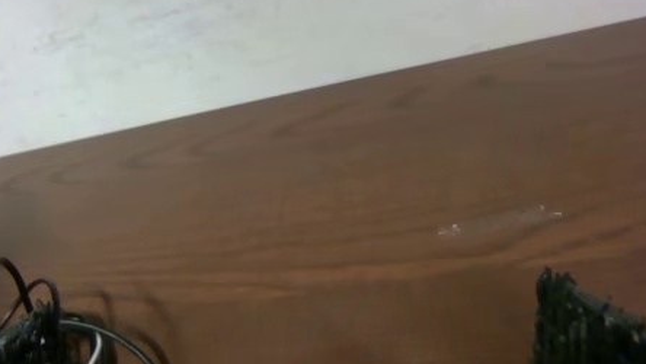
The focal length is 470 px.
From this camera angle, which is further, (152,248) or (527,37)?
(527,37)

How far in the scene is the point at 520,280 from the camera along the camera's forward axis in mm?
300

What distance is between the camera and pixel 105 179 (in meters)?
0.544

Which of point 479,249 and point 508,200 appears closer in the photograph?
point 479,249

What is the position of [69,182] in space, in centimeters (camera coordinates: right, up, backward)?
(-31.5, -0.1, -56.0)

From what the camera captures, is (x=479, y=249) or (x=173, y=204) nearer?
(x=479, y=249)

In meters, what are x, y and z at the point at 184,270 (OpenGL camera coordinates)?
(-0.114, -0.072, -0.379)

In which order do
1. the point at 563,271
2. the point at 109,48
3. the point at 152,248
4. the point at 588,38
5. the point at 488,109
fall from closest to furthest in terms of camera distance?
the point at 563,271
the point at 152,248
the point at 488,109
the point at 588,38
the point at 109,48

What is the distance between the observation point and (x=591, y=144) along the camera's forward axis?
39.2 centimetres

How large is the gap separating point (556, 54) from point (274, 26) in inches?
12.68

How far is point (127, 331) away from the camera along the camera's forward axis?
33.7cm

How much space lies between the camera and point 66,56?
604mm

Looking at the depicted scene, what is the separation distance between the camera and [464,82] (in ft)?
1.742

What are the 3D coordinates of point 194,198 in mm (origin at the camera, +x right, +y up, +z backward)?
(-129, -17, -464)

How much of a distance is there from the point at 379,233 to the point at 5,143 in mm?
632

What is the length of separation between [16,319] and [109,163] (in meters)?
0.247

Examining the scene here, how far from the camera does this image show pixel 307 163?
470 millimetres

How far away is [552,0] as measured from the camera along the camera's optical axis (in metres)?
0.546

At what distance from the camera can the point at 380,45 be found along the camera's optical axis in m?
0.582

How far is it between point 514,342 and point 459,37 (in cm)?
40.6

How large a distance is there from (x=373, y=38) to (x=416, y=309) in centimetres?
37.6

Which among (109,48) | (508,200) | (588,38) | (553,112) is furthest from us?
(109,48)

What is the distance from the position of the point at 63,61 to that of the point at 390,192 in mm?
491
